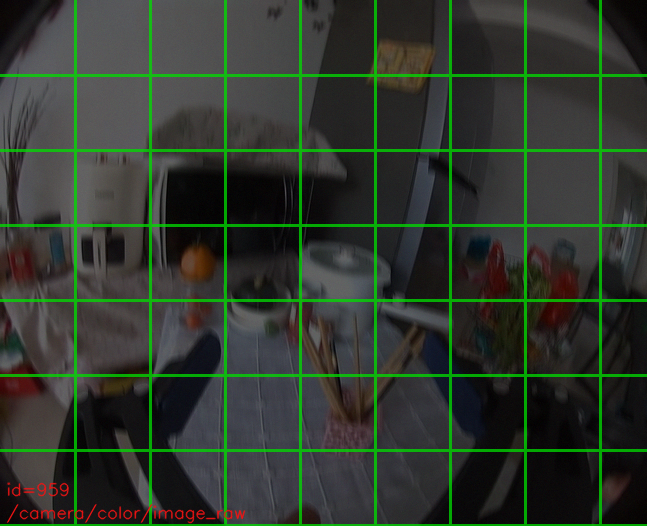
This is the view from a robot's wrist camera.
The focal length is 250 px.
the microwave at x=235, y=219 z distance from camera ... 63 cm
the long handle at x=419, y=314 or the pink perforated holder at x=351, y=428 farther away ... the long handle
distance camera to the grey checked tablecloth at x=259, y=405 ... 38 cm
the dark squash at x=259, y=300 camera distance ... 56 cm
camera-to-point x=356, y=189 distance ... 86 cm
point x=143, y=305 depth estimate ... 55 cm
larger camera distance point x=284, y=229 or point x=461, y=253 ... point x=461, y=253
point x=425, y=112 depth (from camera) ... 63 cm
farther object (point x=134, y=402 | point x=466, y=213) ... point x=466, y=213
